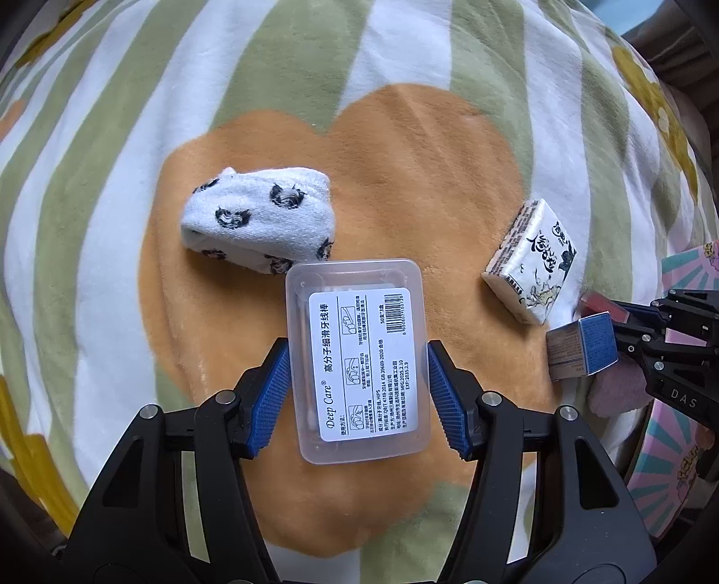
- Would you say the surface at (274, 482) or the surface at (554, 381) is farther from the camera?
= surface at (554, 381)
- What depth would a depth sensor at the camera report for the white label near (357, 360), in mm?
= 103
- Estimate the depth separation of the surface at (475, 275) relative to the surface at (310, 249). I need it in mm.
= 35
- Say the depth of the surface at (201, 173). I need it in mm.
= 121
